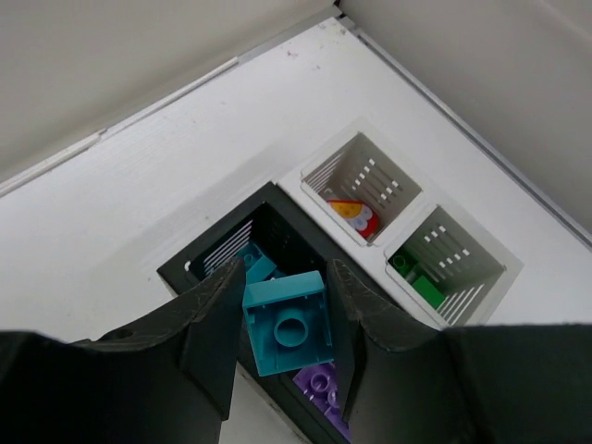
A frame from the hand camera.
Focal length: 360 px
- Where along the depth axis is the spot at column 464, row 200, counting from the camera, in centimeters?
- It's 47.0 cm away.
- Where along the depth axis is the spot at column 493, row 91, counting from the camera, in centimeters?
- It's 51.2 cm away.
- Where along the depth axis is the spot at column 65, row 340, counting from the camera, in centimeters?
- It's 32.8 cm away.
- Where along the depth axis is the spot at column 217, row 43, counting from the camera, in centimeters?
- It's 46.6 cm away.
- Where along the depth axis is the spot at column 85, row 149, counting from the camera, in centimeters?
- It's 40.3 cm away.
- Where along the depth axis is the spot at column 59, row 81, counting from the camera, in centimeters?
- It's 34.5 cm away.
